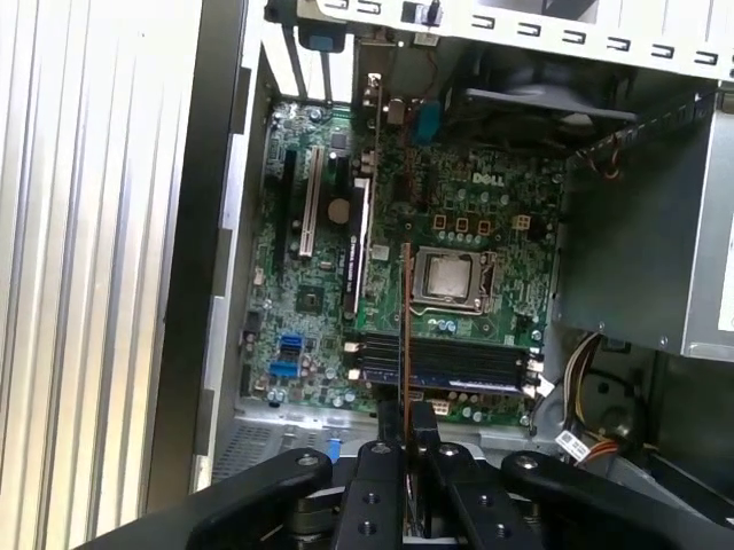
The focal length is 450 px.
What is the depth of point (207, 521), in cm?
8.3
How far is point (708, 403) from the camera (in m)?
0.329
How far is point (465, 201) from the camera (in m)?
0.373
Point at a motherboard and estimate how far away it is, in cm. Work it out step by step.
Pixel: (487, 308)
Edge pixels: (255, 250), (550, 281)
Size in the image = √((550 - 255)² + (281 - 250)²) = 297 px
True size ≈ 24.5 cm
Depth = focal length × true size / size in the image = 450 × 24.5 / 297 = 37.1 cm
